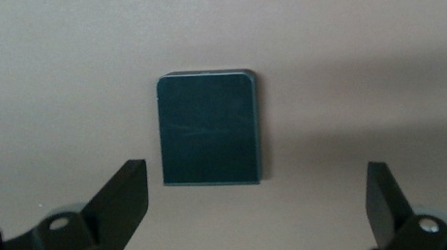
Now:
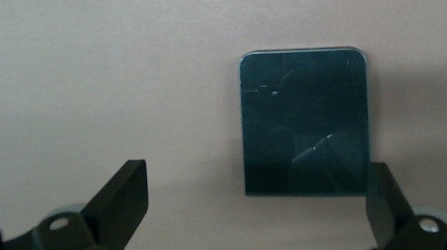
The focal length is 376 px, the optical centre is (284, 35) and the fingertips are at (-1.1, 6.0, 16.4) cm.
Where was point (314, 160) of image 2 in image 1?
[218, 157]
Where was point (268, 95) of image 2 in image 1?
[180, 108]
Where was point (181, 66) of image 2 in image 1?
[114, 84]
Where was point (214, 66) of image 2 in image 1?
[140, 83]
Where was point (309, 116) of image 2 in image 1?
[213, 123]
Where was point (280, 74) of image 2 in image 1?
[188, 92]
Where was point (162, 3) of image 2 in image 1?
[97, 34]
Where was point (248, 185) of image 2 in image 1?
[165, 177]
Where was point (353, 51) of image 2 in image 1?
[243, 75]
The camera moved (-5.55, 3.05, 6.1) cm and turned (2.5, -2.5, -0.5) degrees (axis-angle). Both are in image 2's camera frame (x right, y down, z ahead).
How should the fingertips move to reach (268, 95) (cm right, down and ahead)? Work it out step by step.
In image 1: (180, 108)
Lens distortion: small
Without the rotation = (180, 108) rotated by (-2.5, 2.5, 0.5) degrees = (196, 123)
Disparity in x = 196 - 268 = -72 px
Pixels from centre = 196 - 284 = -88 px
Depth = (focal length × move right - pixels from centre × move ahead) / disparity = (376 × (-5.55) - (-88) × 6.1) / (-72) = (-2086.8 - (-536.8)) / (-72) = -1550 / (-72) = 21.5 cm
Right of the camera = (x - centre x) × depth / focal length = (268 - 284) × 21.5 / 376 = -0.9 cm
Down from the camera = (y - centre y) × depth / focal length = (95 - 35) × 21.5 / 376 = 3.4 cm
From the fingertips = (right, down, depth) - fingertips = (-0.9, 3.4, 21.5) - (-1.1, 6.0, 16.4) = (0.2, -2.6, 5.1) cm
Would closing now pinch that exact spot? no
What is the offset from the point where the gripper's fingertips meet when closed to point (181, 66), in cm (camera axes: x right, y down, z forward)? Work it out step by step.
In image 1: (114, 84)
Lens distortion: small
Without the rotation = (114, 84) rotated by (-2.5, 2.5, 0.5) degrees = (132, 98)
Disparity in x = 132 - 181 = -49 px
Pixels from centre = 132 - 284 = -152 px
Depth = (focal length × move right - pixels from centre × move ahead) / disparity = (376 × (-5.55) - (-152) × 6.1) / (-49) = (-2086.8 - (-927.2)) / (-49) = -1159.6 / (-49) = 23.7 cm
Right of the camera = (x - centre x) × depth / focal length = (181 - 284) × 23.7 / 376 = -6.5 cm
Down from the camera = (y - centre y) × depth / focal length = (66 - 35) × 23.7 / 376 = 2.0 cm
From the fingertips = (right, down, depth) - fingertips = (-6.5, 2.0, 23.7) - (-1.1, 6.0, 16.4) = (-5.4, -4.0, 7.3) cm
Would closing now pinch that exact spot? no
